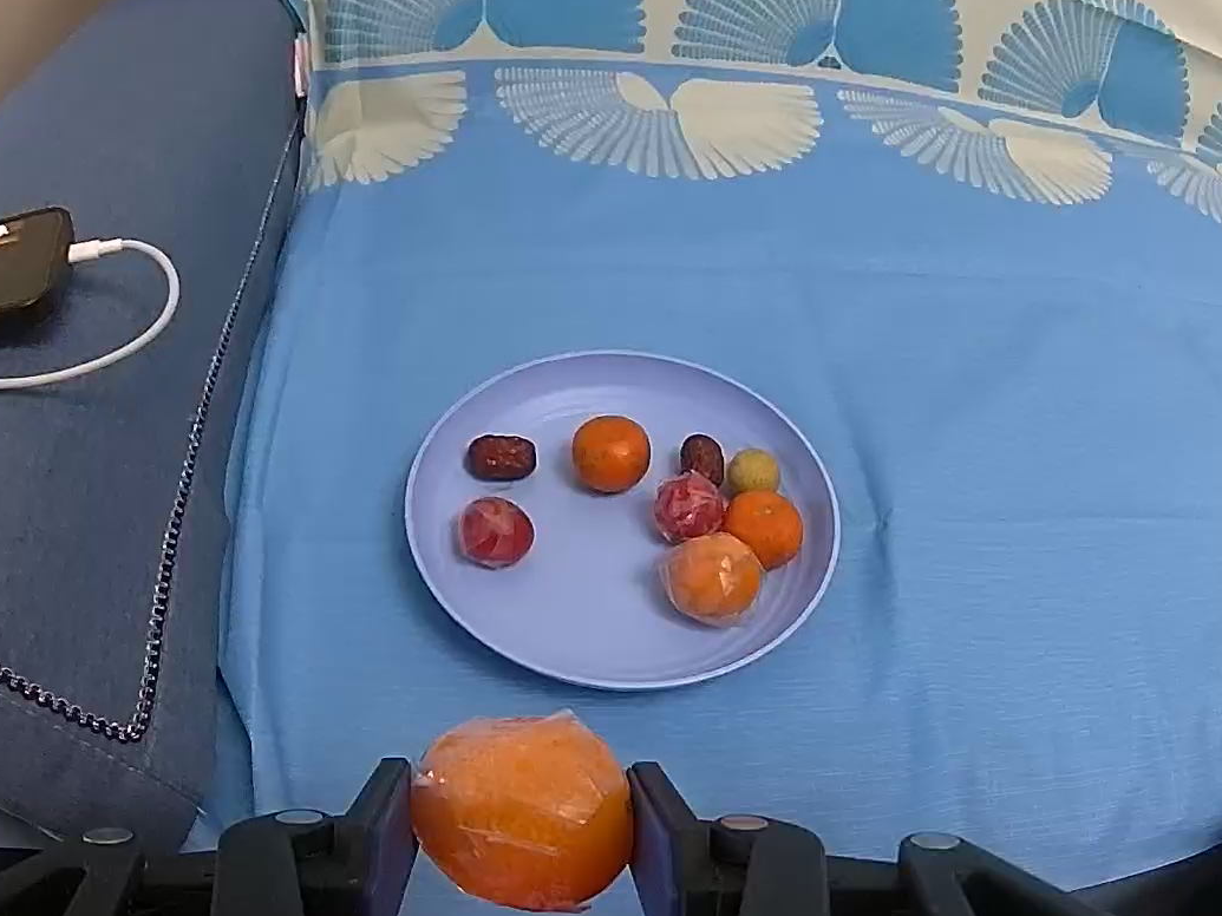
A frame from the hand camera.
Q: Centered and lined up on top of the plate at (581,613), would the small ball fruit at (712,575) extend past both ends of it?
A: No
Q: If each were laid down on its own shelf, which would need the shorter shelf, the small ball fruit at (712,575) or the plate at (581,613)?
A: The small ball fruit
